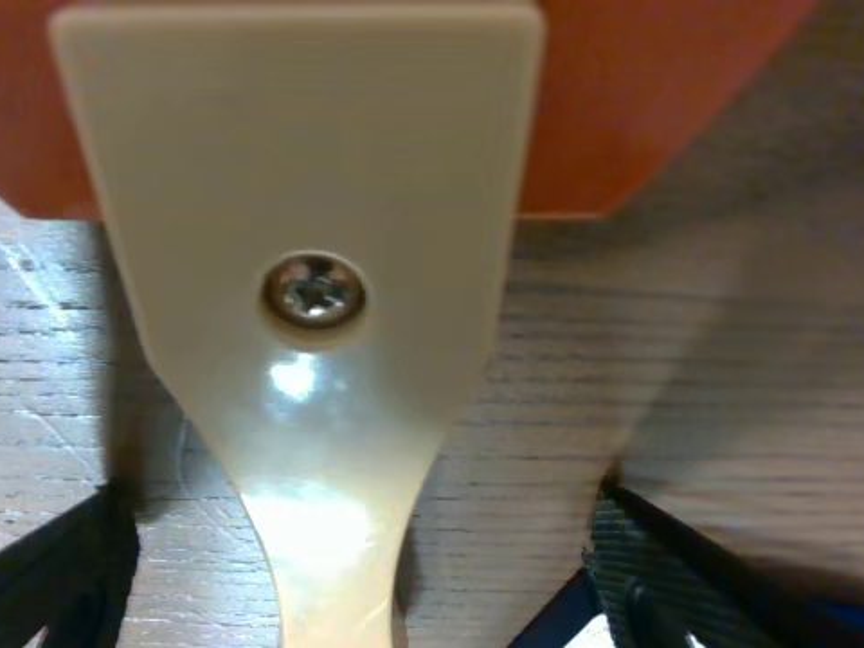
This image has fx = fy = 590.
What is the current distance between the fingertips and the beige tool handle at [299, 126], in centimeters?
7.2
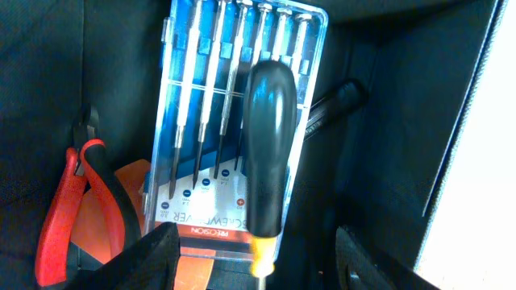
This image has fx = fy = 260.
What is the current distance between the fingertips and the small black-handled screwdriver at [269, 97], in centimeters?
5.4
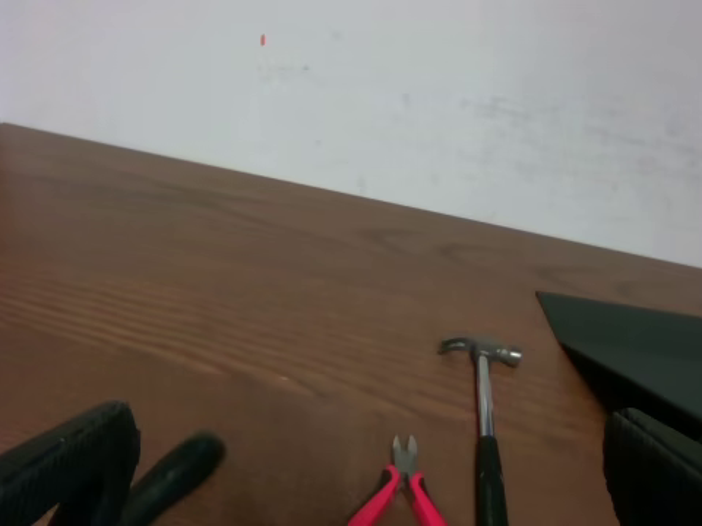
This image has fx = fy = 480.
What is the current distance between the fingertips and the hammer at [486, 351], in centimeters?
30.8
